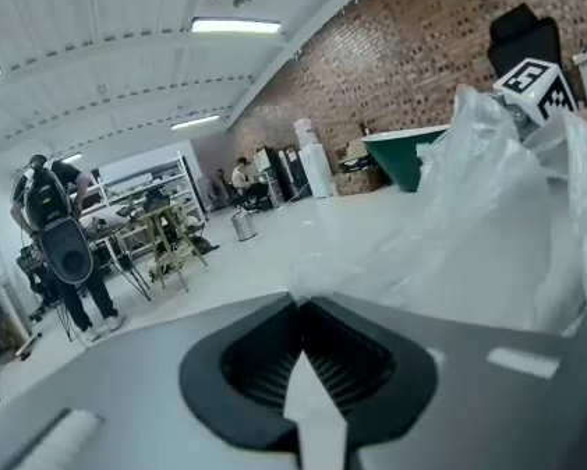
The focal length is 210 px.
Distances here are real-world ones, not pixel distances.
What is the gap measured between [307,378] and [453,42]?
2859mm

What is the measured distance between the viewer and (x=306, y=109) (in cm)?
313.8

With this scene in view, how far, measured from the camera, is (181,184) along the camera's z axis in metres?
4.85

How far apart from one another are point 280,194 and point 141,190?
10.228 ft

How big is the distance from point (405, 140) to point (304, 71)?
90.61 inches

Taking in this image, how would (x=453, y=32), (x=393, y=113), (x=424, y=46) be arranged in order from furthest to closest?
1. (x=393, y=113)
2. (x=424, y=46)
3. (x=453, y=32)

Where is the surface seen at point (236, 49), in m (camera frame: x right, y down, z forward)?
(-1.026, -3.061, 2.641)

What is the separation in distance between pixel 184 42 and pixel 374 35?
7.999ft

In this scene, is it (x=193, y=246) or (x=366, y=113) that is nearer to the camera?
(x=193, y=246)

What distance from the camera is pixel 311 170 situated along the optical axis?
320.0 centimetres

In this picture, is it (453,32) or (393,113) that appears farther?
(393,113)

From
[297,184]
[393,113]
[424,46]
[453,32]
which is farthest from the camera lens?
[297,184]

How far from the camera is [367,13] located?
1.59m

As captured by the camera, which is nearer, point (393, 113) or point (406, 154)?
point (406, 154)

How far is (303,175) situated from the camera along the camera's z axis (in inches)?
148.86

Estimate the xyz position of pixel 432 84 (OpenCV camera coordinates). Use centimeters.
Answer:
(151.3, -156.6, 161.6)

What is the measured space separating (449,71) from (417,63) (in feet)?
1.25

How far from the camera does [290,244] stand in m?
1.89

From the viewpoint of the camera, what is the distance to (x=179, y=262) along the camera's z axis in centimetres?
264.8

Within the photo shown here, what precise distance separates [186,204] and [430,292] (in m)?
5.18

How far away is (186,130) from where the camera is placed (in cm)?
488.8

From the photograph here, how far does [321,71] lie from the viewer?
2551mm

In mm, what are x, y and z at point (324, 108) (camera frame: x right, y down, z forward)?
(470, -1964, 2858)
